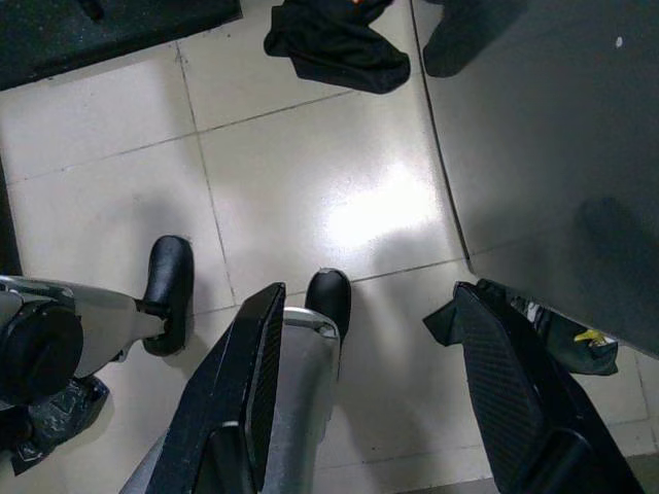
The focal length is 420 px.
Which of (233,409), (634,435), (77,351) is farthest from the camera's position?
(634,435)

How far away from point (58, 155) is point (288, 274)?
45.0 cm

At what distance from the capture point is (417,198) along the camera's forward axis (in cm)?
63.3

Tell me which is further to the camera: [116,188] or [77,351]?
[116,188]

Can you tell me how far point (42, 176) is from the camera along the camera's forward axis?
711 mm

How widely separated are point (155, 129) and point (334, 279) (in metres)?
0.386

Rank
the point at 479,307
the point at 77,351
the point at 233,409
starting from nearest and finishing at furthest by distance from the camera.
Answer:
the point at 233,409 < the point at 479,307 < the point at 77,351

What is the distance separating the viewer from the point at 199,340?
685mm

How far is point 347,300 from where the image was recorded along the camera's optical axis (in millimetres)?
638

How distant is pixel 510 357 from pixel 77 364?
39.2cm

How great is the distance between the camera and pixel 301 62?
0.642 meters

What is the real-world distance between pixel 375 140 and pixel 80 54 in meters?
0.497

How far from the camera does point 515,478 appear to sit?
7.6 centimetres

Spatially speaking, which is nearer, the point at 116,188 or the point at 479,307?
the point at 479,307

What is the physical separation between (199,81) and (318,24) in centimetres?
21.6

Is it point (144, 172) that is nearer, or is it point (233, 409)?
point (233, 409)

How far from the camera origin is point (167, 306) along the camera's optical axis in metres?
0.645

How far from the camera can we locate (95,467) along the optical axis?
2.312 feet

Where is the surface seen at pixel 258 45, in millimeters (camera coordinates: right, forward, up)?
(-112, 661, 314)

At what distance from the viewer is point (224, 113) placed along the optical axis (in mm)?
670

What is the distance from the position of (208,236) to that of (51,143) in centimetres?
32.3

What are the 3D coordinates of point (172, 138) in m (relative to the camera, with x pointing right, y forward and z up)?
(-0.258, 0.681, 0.171)

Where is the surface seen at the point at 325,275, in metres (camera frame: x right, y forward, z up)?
(-0.004, 0.639, -0.052)
